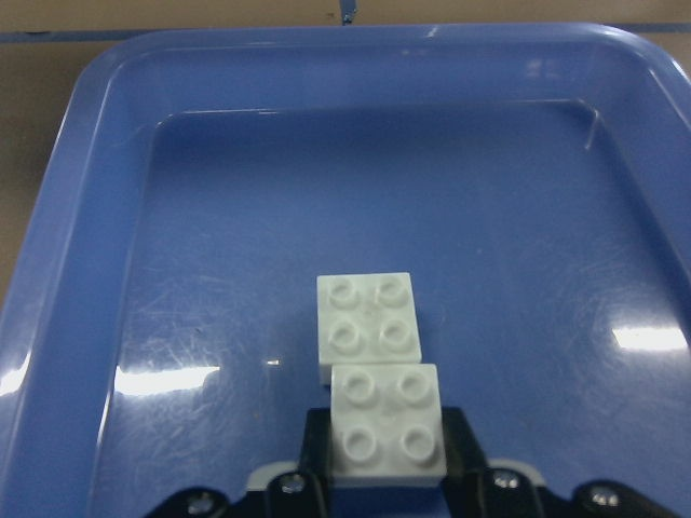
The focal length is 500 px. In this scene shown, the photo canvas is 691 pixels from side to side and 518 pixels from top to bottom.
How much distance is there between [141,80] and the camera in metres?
0.224

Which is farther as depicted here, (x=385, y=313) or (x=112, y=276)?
(x=112, y=276)

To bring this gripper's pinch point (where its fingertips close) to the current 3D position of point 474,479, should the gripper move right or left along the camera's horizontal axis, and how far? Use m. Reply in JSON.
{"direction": "right", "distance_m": 0.018}

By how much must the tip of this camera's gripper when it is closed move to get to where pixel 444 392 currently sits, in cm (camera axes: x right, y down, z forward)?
(2.0, -1.4, 0.9)

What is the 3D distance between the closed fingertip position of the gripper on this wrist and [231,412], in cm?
5.1

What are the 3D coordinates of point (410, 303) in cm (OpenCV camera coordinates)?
(1.9, 1.6, 16.4)

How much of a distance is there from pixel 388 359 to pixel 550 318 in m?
0.070

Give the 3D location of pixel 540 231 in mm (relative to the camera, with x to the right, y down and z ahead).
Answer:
(79, -10, 208)

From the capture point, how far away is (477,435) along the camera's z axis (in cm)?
16.1

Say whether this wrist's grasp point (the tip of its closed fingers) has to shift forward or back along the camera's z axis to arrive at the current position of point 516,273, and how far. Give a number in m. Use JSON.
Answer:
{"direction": "forward", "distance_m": 0.036}

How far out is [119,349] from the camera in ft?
0.569

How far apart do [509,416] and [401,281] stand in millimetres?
57

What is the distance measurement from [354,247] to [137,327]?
8.6cm

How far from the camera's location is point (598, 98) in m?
0.249

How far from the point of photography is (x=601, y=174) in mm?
228

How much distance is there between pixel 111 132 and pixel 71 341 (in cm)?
9.2

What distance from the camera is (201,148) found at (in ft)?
0.751

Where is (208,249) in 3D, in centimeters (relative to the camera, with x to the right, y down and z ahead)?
(-5.7, -0.2, 19.8)

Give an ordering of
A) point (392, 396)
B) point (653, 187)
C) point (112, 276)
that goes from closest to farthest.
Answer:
1. point (392, 396)
2. point (112, 276)
3. point (653, 187)

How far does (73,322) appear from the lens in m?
0.160

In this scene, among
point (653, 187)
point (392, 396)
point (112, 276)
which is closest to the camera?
point (392, 396)

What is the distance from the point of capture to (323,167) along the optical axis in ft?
0.738

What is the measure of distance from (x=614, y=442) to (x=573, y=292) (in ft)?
0.183

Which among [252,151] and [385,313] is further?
[252,151]

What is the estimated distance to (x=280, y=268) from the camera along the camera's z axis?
19.4 centimetres

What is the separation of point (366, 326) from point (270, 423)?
44 millimetres

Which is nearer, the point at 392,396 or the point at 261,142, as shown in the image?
the point at 392,396
